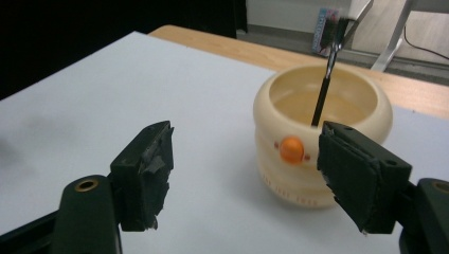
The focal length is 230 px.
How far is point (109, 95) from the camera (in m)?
0.397
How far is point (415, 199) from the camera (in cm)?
6.3
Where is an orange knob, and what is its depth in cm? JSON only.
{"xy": [293, 148], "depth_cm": 15.7}
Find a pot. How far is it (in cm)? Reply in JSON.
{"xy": [284, 179], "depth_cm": 19.6}
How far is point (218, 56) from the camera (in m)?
0.439
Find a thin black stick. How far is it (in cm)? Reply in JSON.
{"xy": [324, 86], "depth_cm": 20.3}
